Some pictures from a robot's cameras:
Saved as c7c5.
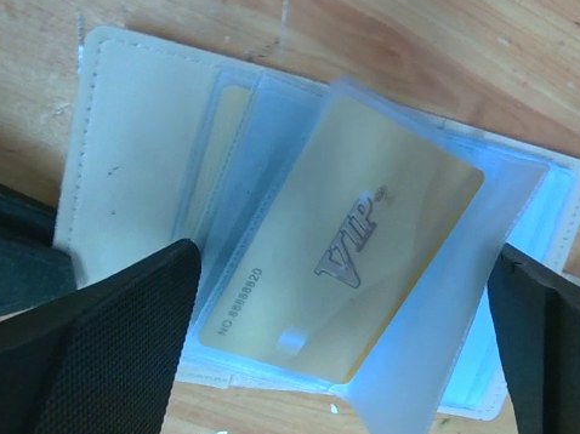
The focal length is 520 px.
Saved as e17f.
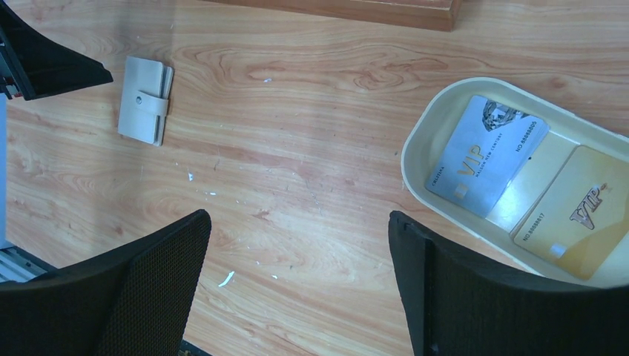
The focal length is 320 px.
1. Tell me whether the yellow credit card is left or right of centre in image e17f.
Right.
